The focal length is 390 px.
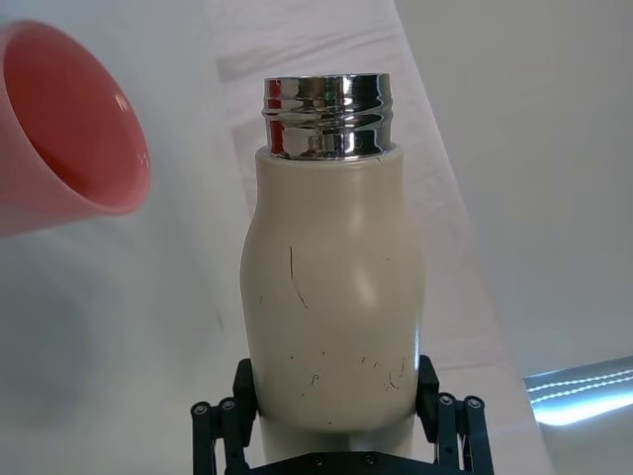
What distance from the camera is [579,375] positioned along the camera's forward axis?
0.709 metres

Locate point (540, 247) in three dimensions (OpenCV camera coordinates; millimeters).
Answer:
(412, 8, 724)

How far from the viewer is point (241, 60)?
68.4 centimetres

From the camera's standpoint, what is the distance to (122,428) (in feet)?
0.719

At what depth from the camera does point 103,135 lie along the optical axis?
6.48 inches

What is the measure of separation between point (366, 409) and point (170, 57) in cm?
45.9

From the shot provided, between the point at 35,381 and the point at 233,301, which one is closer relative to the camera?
the point at 35,381

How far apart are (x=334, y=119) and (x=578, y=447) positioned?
86.1cm

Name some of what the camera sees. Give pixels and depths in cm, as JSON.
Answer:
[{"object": "thermos", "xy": [331, 317], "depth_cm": 12.4}, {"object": "cup lid", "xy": [64, 134], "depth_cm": 16.3}]

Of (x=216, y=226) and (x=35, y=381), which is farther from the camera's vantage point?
(x=216, y=226)

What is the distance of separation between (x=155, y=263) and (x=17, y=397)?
0.142 m

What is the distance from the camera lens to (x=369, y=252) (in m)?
0.121

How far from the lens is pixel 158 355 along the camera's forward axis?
272 millimetres

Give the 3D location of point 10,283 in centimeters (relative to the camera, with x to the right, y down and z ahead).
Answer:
(-14.4, 1.9, 18.0)

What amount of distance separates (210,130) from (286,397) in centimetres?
44.5

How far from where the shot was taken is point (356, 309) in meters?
0.123

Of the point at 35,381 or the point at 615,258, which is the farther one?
the point at 615,258

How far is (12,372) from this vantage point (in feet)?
0.555
